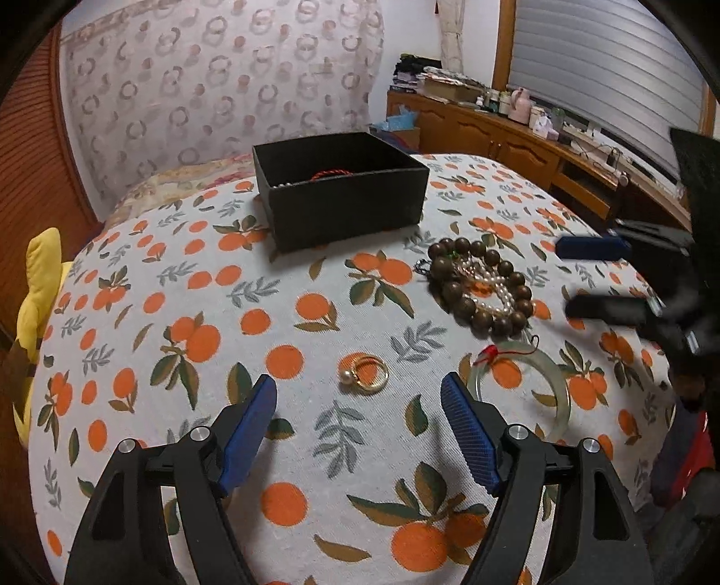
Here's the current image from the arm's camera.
Query: Am I right that the surface at (x=391, y=134) is closer to the camera than the surface at (x=380, y=378), or not? Answer yes or no.
Result: No.
Query: depth of the surface at (x=395, y=159)
Result: 23.8 cm.
Query: distance from the surface at (x=554, y=279) to the surface at (x=391, y=134)?
Result: 150.4 cm.
Query: Please report the distance between the lens and the surface at (x=397, y=185).
Result: 20.0 cm.
